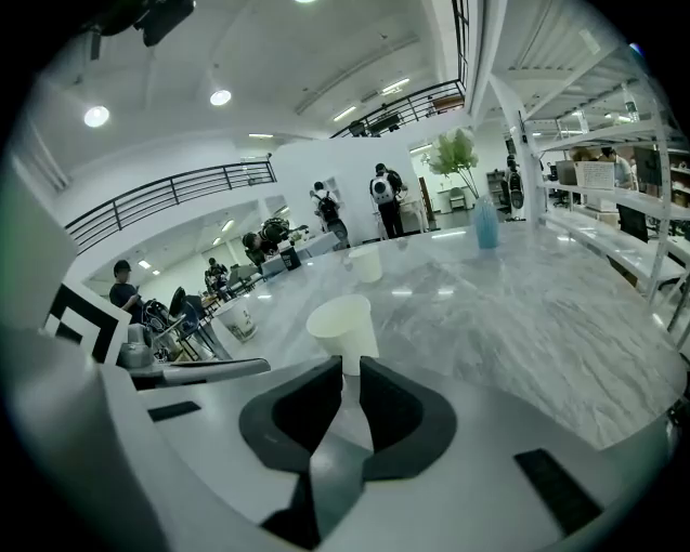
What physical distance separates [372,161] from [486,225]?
382.6 centimetres

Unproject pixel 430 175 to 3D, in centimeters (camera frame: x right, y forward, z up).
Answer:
(270.5, 438.5, 320.7)

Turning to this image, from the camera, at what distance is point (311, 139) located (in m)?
6.275

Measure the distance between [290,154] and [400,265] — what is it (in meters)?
5.318

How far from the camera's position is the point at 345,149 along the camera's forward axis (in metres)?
3.335

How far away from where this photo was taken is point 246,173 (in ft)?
13.276

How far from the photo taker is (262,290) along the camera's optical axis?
0.706 metres

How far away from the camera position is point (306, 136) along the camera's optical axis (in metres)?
5.961

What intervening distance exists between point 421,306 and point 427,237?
0.404m

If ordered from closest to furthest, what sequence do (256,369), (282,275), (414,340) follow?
(256,369), (414,340), (282,275)

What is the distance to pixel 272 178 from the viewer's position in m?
4.787

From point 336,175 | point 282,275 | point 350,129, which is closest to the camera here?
point 282,275

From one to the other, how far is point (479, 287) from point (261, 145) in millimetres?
7887

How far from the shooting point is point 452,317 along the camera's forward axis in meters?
0.195

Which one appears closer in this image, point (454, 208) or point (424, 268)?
point (424, 268)

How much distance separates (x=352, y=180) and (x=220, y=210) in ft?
11.346

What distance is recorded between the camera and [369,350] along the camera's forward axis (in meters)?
0.167

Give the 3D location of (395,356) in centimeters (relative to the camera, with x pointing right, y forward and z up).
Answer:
(6.1, 17.9, -9.6)

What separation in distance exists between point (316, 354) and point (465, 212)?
5.443 m

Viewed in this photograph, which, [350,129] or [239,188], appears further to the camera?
[350,129]

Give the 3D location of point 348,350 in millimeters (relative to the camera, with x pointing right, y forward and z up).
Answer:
(3, 153, -73)

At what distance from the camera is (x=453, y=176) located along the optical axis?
4045mm

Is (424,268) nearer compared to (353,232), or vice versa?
(424,268)
